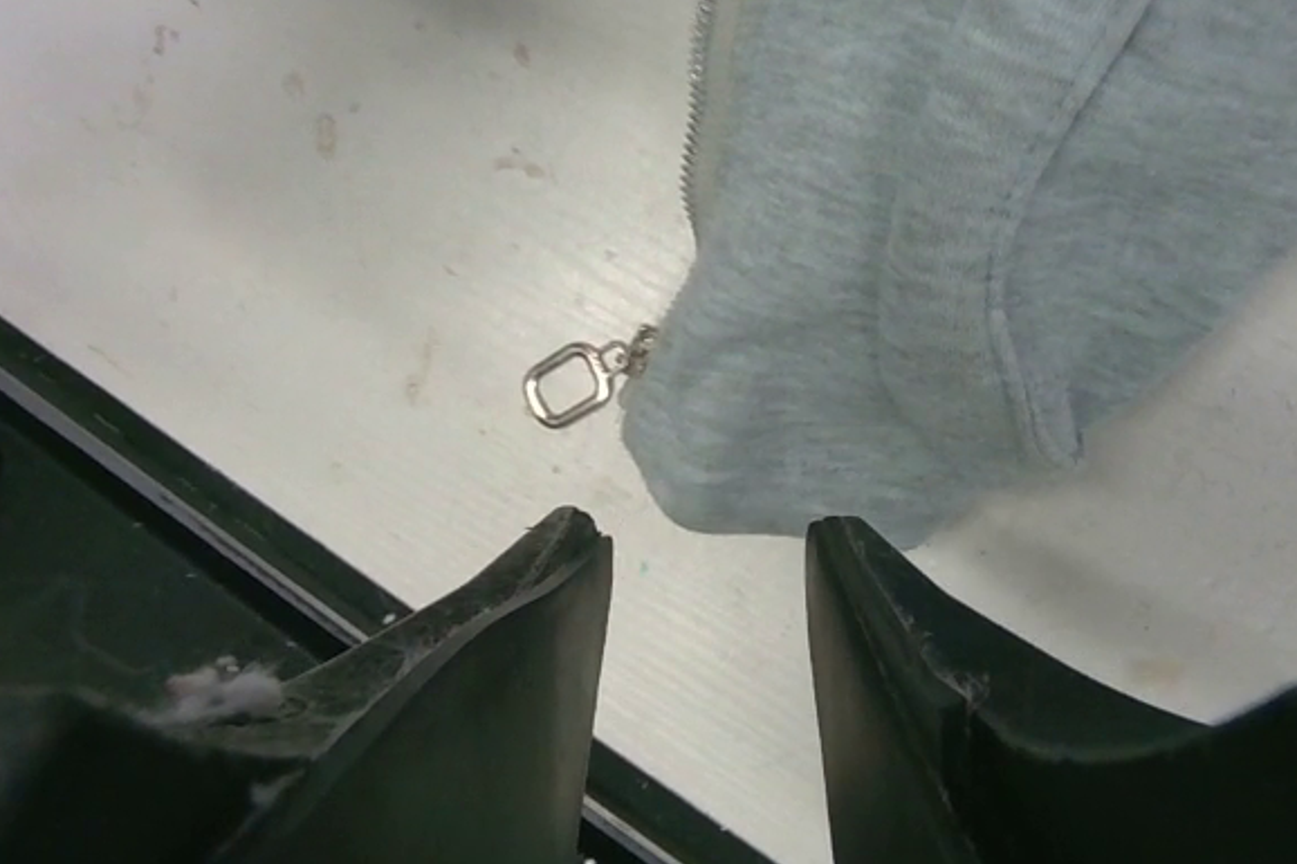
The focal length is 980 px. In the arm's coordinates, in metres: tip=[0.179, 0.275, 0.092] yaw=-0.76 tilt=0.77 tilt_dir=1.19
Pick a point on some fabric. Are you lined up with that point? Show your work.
Fabric: at (1075, 70)
Spot straight below the gripper: (789, 456)
Error right in the image ≈ 0.050 m
Error up in the image ≈ 0.066 m
Image right, in the arm's axes = (cos(yaw), sin(yaw)) = (cos(-0.76), sin(-0.76)) = (0.725, -0.689)
Image up, in the arm's axes = (-sin(yaw), cos(yaw)) = (0.689, 0.725)
Move = error right * image right + error up * image up = 0.050 * (0.725, -0.689) + 0.066 * (0.689, 0.725) = (0.082, 0.013) m
Goal = tip + move = (0.179, 0.275) + (0.082, 0.013) = (0.261, 0.288) m
Distance to move = sqrt(0.082^2 + 0.013^2) = 0.083 m
Lined up (within 0.02 m)? 0.083 >= 0.02, so no
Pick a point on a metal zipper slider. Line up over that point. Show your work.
Metal zipper slider: at (613, 355)
Spot straight below the gripper: (789, 456)
Error right in the image ≈ -0.055 m
Error up in the image ≈ 0.014 m
Image right, in the arm's axes = (cos(yaw), sin(yaw)) = (cos(-0.76), sin(-0.76)) = (0.725, -0.689)
Image up, in the arm's axes = (-sin(yaw), cos(yaw)) = (0.689, 0.725)
Move = error right * image right + error up * image up = -0.055 * (0.725, -0.689) + 0.014 * (0.689, 0.725) = (-0.030, 0.048) m
Goal = tip + move = (0.179, 0.275) + (-0.030, 0.048) = (0.149, 0.323) m
Distance to move = sqrt((-0.030)^2 + 0.048^2) = 0.057 m
Lined up to begin with (within 0.02 m)? 0.057 >= 0.02, so no
